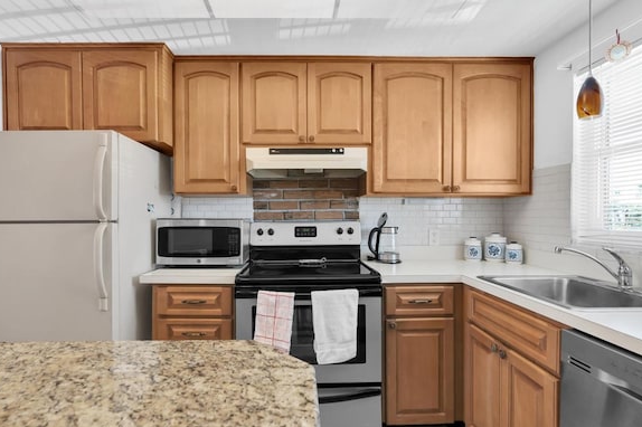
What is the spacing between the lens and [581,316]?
4.23ft

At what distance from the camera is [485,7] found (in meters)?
1.90

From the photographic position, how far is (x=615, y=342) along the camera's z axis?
1.15 metres

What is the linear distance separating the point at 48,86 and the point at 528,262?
10.2 feet

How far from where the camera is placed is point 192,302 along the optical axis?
6.95 feet

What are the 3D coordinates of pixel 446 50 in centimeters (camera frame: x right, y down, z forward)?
(76, -98, 244)

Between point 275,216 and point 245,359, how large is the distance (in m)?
2.05

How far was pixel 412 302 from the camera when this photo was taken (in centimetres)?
217

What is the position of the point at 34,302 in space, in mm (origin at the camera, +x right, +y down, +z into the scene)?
(-1418, 440, 1893)

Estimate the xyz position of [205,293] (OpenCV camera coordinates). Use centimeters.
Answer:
(-63, 44, 213)

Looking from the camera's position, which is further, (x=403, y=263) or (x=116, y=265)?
(x=403, y=263)

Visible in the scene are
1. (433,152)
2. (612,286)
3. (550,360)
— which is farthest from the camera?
(433,152)

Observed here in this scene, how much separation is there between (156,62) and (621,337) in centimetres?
246

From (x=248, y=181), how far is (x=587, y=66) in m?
1.98

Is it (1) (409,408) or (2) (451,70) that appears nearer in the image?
(1) (409,408)

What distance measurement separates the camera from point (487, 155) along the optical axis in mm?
2562

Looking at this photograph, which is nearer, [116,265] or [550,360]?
[550,360]

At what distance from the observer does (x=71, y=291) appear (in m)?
1.90

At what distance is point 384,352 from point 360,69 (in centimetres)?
170

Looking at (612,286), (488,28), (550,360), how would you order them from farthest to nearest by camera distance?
(488,28) > (612,286) > (550,360)

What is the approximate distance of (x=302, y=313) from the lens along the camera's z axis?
2075 millimetres

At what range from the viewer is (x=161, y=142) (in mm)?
2319

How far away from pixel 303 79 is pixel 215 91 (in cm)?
55
